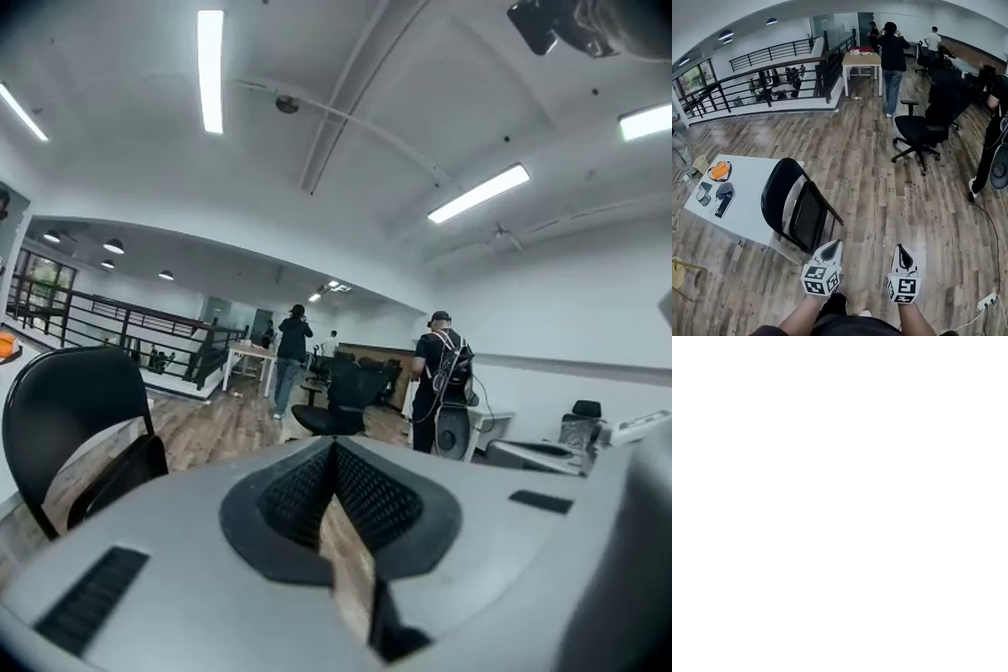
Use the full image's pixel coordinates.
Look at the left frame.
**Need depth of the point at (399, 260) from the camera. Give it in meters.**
3.570 meters.

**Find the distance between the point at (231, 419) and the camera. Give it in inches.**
83.4 inches.

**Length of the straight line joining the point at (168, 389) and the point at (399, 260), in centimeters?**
434.8 centimeters.

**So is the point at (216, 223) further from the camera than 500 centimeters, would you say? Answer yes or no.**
No.

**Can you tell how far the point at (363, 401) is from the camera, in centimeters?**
187.8 centimeters.

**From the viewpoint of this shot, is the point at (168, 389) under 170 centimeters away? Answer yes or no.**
No.

